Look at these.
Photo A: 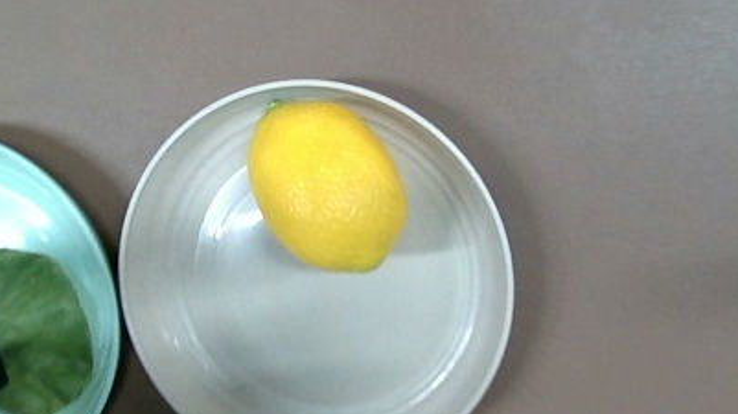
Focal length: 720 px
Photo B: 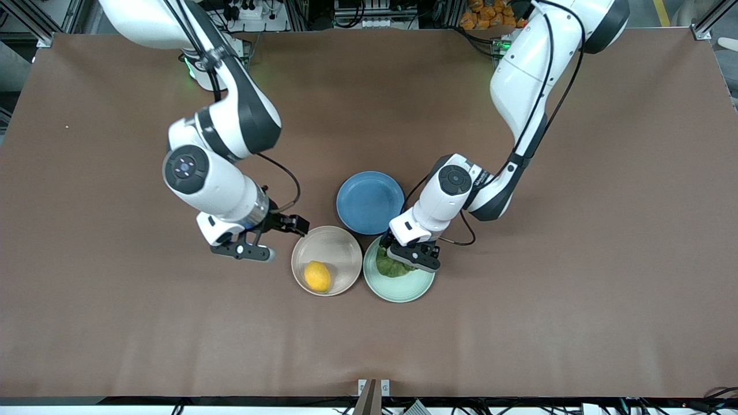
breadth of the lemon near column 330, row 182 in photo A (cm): 6.9
